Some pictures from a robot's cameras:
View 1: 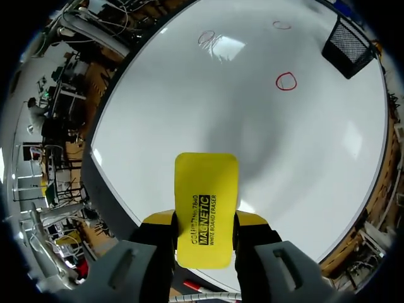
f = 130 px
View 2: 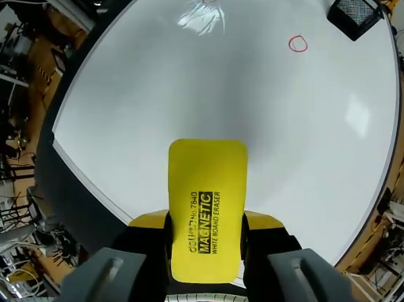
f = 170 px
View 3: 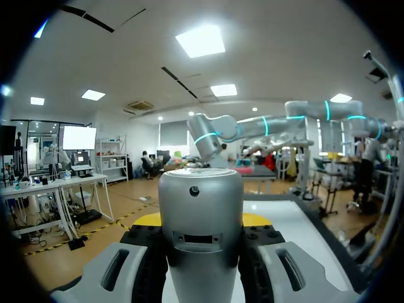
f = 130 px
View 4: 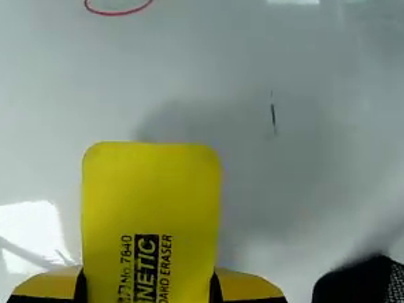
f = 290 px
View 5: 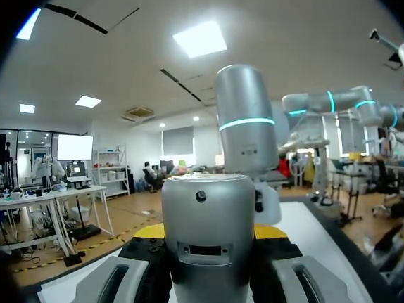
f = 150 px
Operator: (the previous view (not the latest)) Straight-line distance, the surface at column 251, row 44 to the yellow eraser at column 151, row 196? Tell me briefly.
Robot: Looks like 4.5 in.
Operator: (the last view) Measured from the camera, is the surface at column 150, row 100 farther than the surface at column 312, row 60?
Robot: yes
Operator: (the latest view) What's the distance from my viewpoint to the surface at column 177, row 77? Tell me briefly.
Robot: It's roughly 102.9 in from the lens.
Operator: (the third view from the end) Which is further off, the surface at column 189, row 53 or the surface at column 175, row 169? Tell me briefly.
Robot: The surface at column 175, row 169 is further.
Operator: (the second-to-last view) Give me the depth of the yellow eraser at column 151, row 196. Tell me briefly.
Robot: Close to 3.6 in.
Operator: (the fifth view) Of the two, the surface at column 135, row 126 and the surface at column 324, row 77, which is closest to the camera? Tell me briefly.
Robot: The surface at column 324, row 77 is nearer the lens.
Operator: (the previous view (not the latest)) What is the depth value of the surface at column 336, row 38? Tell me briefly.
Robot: It's 6.8 in away.
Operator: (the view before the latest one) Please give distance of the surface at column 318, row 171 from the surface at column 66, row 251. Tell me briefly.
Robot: Just about 6.1 in.
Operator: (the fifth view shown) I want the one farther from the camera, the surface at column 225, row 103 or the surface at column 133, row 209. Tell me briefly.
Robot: The farther one is the surface at column 133, row 209.
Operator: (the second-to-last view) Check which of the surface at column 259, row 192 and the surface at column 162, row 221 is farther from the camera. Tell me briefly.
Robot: The surface at column 259, row 192 is more distant.
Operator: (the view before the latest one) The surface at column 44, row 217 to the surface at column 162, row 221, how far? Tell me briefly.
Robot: The distance is about 3.6 in.
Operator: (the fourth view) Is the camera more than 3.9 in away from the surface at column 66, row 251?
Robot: yes
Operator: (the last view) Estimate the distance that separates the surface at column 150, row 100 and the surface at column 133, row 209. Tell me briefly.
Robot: Roughly 105.4 in.
